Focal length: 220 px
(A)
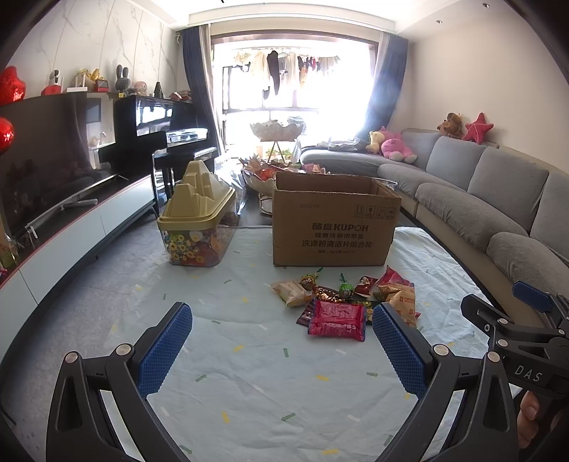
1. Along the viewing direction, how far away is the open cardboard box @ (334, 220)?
The open cardboard box @ (334, 220) is at a depth of 36.6 cm.
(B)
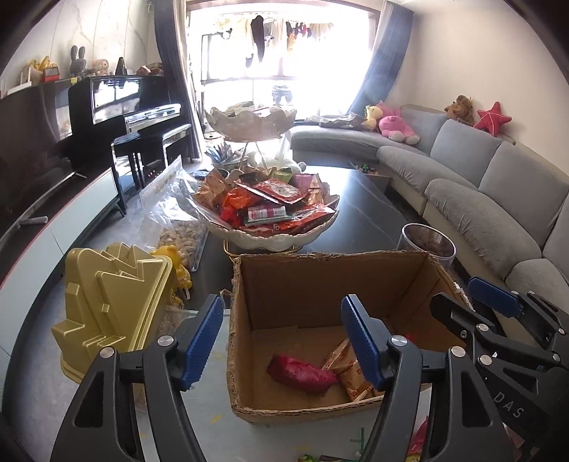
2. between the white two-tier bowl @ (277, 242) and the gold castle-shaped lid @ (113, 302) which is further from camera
Between the gold castle-shaped lid @ (113, 302) and the white two-tier bowl @ (277, 242), the one that lies farther from the camera is the white two-tier bowl.
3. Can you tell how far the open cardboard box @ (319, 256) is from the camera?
In this image, the depth of the open cardboard box @ (319, 256) is roughly 21.6 cm.
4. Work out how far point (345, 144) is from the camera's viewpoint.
Point (345, 144) sits 158.0 cm from the camera.
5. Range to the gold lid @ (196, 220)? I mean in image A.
Looking through the camera, the gold lid @ (196, 220) is about 36.6 cm away.
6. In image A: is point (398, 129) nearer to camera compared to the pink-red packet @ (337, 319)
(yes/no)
no
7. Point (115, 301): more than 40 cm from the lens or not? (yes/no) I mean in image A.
yes
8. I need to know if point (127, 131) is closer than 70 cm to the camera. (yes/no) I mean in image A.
no
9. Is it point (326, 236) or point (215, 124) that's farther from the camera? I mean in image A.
Given point (326, 236) and point (215, 124), the farther one from the lens is point (215, 124).
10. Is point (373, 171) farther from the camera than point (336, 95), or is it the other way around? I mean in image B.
Depth comparison of point (373, 171) and point (336, 95): the farther is point (336, 95).
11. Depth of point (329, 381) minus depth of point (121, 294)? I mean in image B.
The extra depth of point (329, 381) over point (121, 294) is 3.7 cm.
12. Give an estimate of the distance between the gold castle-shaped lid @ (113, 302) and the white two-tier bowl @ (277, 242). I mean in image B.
The distance of the gold castle-shaped lid @ (113, 302) from the white two-tier bowl @ (277, 242) is about 23.3 cm.
